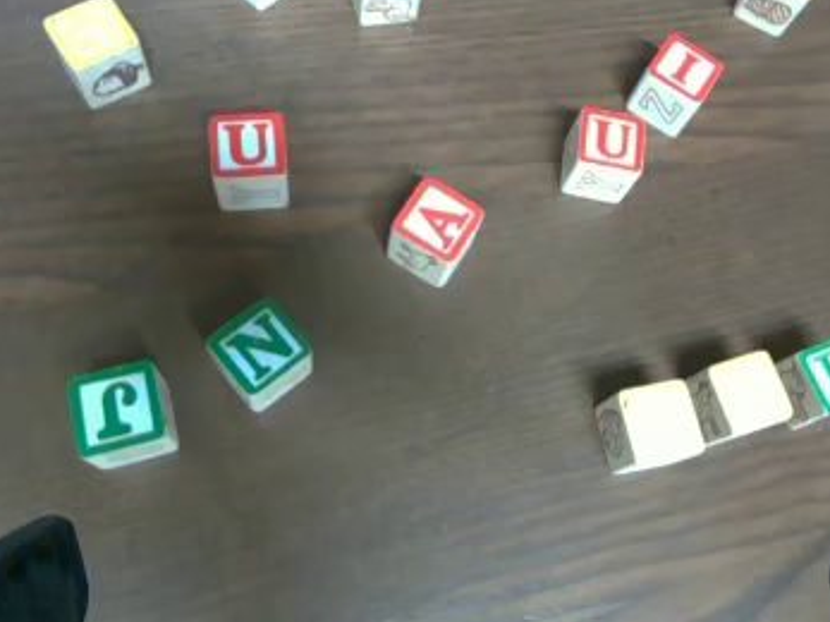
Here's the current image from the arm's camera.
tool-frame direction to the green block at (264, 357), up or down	down
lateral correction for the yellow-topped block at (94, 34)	left
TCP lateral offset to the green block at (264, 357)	6.9 centimetres to the left
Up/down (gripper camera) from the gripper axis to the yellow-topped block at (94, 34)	up
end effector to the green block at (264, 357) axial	17.7 centimetres
